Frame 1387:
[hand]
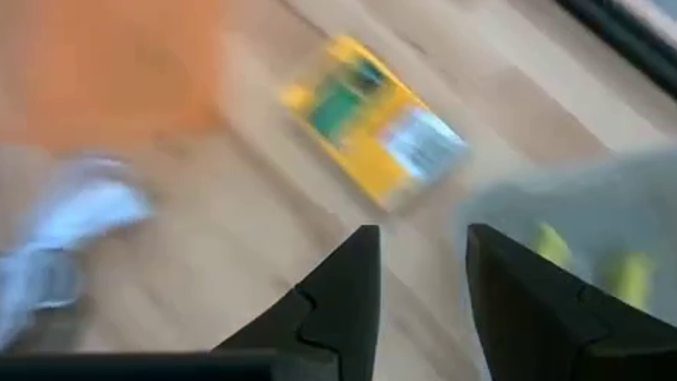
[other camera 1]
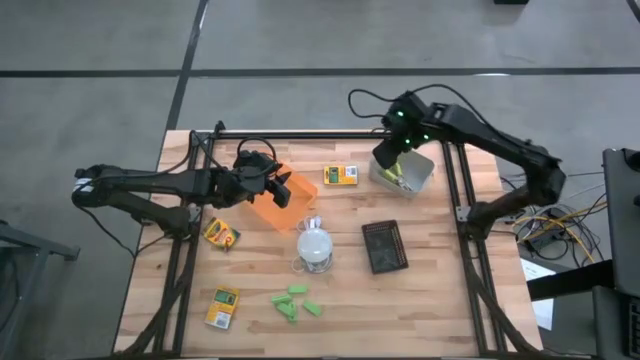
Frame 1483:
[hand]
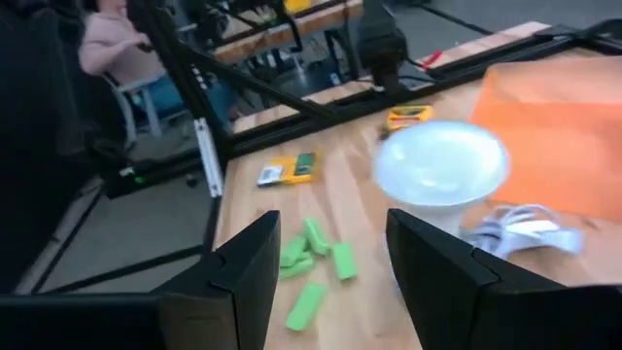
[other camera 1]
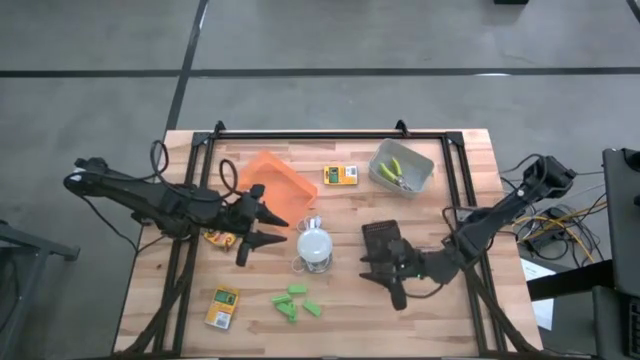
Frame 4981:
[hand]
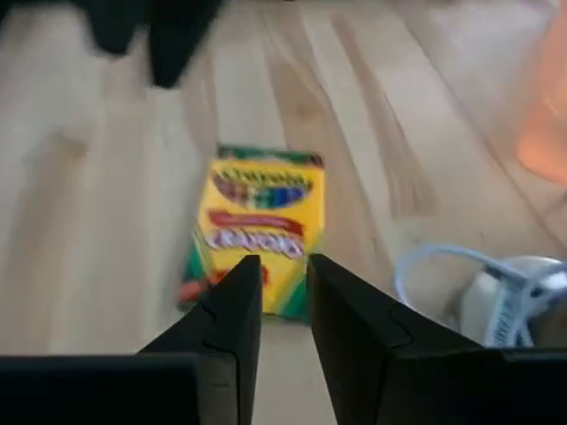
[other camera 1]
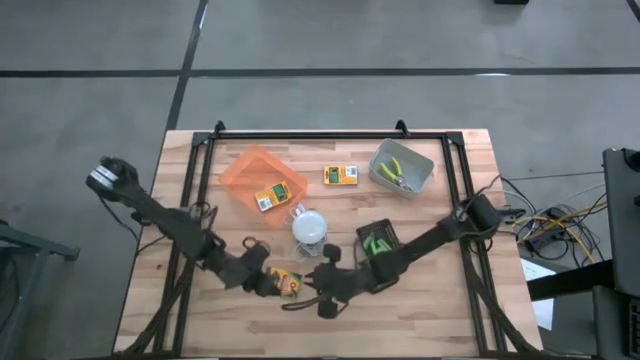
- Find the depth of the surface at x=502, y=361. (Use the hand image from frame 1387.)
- About 8.5 centimeters from the camera.
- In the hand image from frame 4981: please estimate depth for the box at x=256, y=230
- 20.8 centimeters, roughly.
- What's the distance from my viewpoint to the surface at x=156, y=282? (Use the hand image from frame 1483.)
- Depth: 162.0 centimeters.
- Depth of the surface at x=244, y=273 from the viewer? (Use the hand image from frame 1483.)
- It's 6.5 centimeters away.
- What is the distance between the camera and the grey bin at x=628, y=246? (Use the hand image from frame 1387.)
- Somewhere near 29.1 centimeters.
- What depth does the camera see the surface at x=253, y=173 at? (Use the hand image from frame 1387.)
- I'd estimate 36.6 centimeters.
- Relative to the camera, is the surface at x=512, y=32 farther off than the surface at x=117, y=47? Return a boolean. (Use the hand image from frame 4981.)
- True
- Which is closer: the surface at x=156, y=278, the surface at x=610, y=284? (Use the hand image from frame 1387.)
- I'd say the surface at x=610, y=284.
